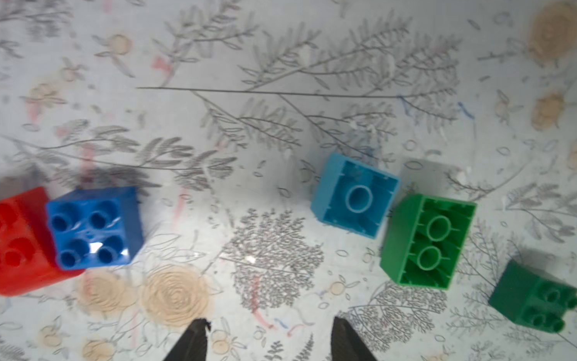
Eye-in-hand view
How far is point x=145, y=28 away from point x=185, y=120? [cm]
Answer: 4.1
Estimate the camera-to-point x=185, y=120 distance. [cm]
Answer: 12.8
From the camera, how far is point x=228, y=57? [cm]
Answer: 12.5
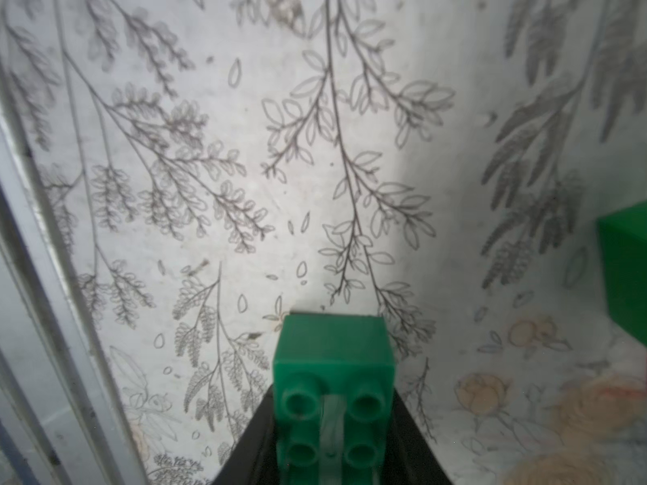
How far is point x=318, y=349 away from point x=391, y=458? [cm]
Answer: 3.5
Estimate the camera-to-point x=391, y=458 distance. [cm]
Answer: 7.4
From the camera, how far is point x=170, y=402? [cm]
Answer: 11.2
